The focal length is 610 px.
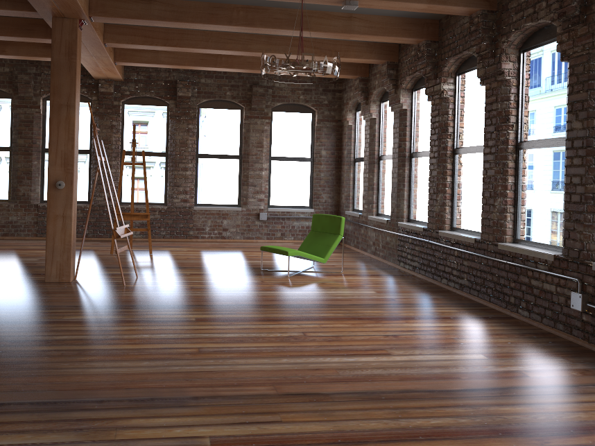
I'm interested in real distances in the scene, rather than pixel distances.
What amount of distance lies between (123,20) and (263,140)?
17.7ft

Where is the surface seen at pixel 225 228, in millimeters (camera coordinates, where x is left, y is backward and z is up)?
(1454, -12312, -108)

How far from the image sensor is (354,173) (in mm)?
12158

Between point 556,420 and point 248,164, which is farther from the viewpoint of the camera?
point 248,164

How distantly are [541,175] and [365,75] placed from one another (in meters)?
5.28

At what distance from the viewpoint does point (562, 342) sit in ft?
17.0

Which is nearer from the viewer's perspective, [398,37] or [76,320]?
[76,320]

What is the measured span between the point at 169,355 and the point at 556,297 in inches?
132

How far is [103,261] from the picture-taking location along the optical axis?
9.02 meters

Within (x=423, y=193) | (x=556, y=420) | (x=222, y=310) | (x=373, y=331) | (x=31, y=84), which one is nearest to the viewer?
(x=556, y=420)

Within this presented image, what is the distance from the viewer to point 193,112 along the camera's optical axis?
1197cm

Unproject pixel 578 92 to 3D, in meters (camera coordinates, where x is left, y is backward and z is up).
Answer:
(-2.37, -5.18, 1.10)

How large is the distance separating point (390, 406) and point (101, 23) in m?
6.71

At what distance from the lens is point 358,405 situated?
11.8ft

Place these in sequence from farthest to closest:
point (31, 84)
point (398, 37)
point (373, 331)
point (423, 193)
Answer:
1. point (31, 84)
2. point (423, 193)
3. point (398, 37)
4. point (373, 331)

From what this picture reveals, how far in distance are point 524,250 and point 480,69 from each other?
6.89ft

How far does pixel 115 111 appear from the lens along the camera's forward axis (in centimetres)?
1168

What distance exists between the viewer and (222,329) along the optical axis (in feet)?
17.1

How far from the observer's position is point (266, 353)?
458 centimetres

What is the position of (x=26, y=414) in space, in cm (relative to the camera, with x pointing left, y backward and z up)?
(143, -328, -101)

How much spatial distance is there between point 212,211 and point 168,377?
842 cm

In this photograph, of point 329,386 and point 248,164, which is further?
point 248,164

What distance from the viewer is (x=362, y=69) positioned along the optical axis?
1065 centimetres
